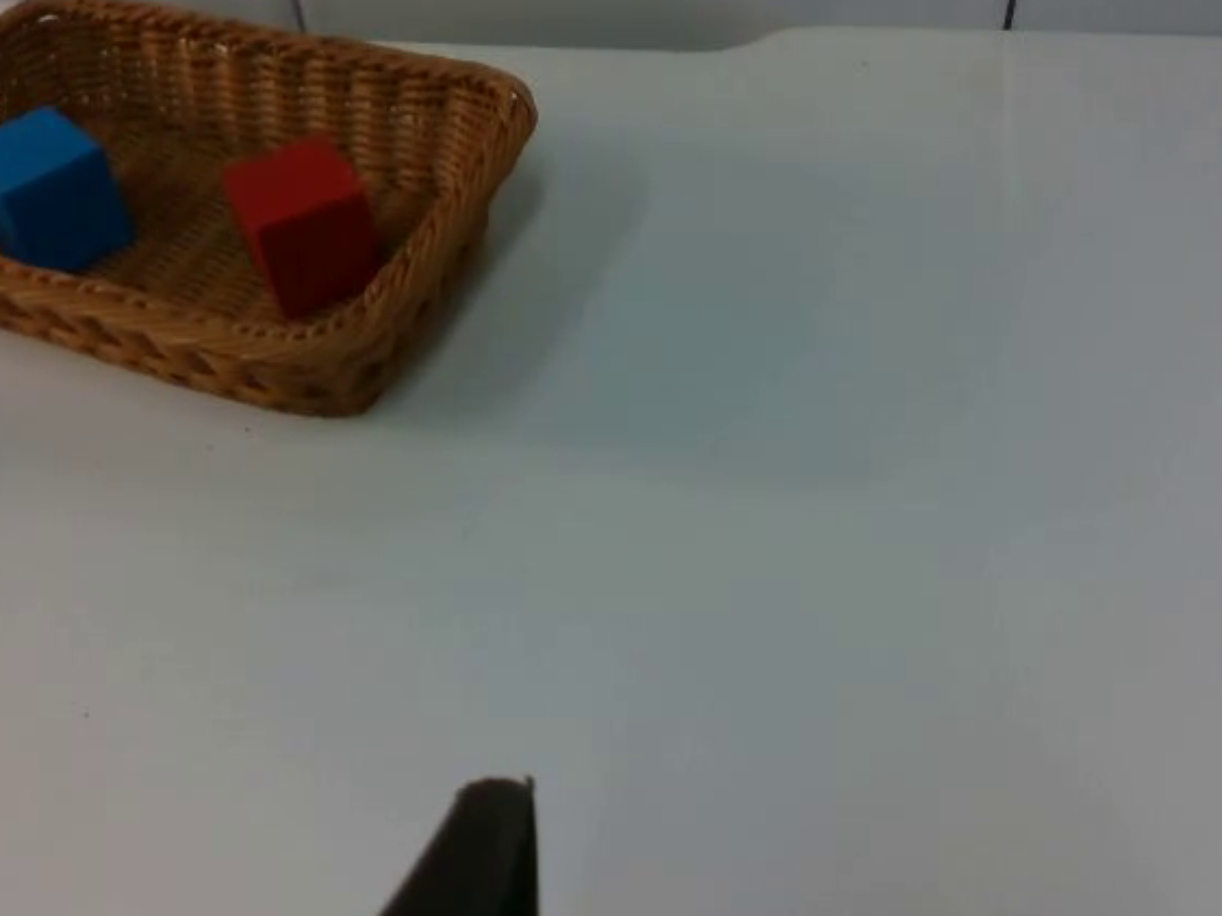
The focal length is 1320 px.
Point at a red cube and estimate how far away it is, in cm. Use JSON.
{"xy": [300, 202], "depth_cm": 54.2}
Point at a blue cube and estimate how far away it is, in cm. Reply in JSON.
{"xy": [40, 181], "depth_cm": 56.8}
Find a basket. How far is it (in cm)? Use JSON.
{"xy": [185, 94], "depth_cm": 65.6}
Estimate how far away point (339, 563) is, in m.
0.500
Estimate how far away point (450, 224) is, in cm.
52.8
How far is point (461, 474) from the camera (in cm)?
52.5
